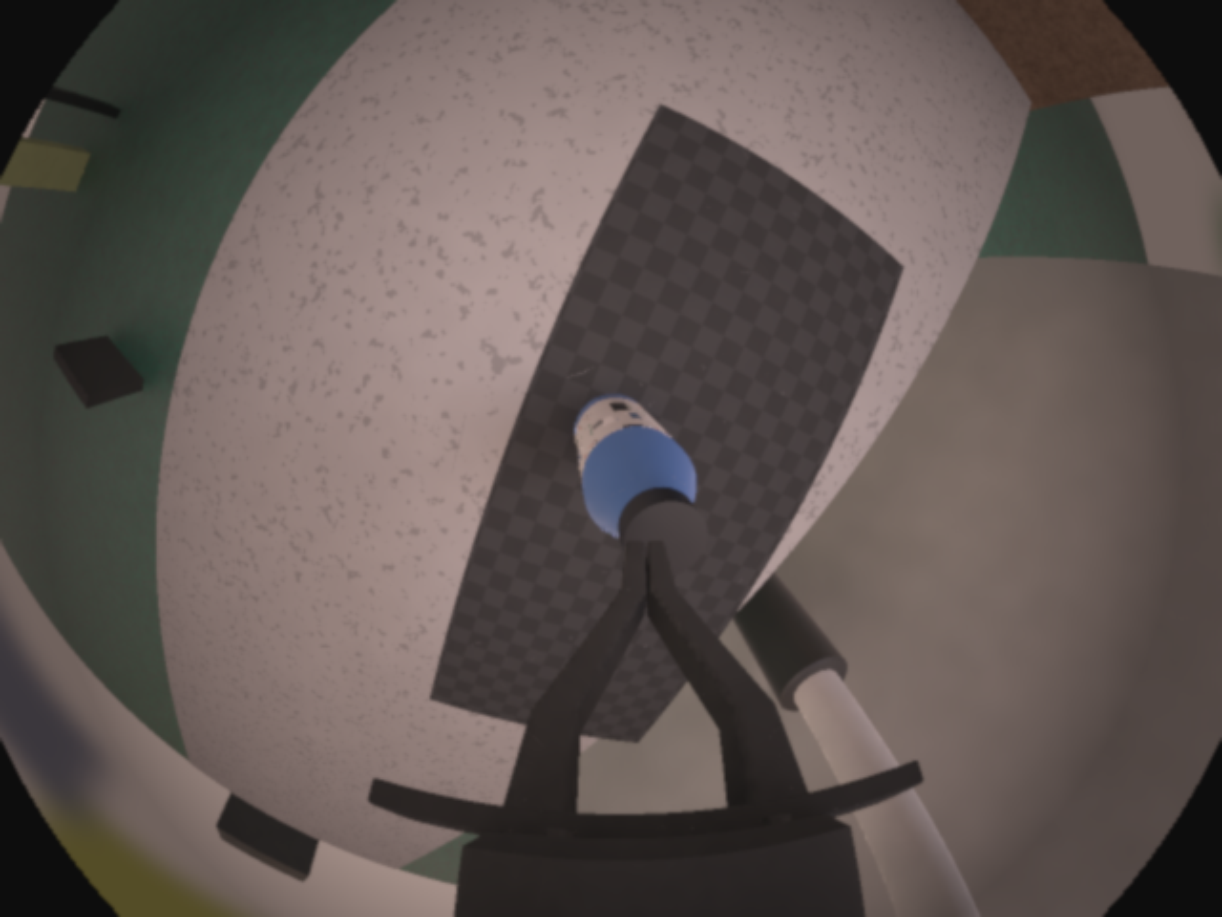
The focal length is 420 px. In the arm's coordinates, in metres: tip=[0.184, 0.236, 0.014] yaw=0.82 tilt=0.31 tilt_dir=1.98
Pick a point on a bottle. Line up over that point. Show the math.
Bottle: pixel (636, 472)
Spot straight below the gripper: (635, 534)
Offset right in the image ≈ 0.004 m
Offset up in the image ≈ 0.012 m
Image right, in the arm's axes = (cos(yaw), sin(yaw)) = (cos(0.82), sin(0.82)) = (0.682, 0.731)
Image up, in the arm's axes = (-sin(yaw), cos(yaw)) = (-0.731, 0.682)
Move = offset right * image right + offset up * image up = 0.004 * (0.682, 0.731) + 0.012 * (-0.731, 0.682) = (-0.006, 0.011) m
New position = tip + move = (0.184, 0.236) + (-0.006, 0.011) = (0.178, 0.247) m
Distance to move = sqrt((-0.006)^2 + 0.011^2) = 0.013 m
Lined up already (within 0.02 m)? 0.013 < 0.02, so yes
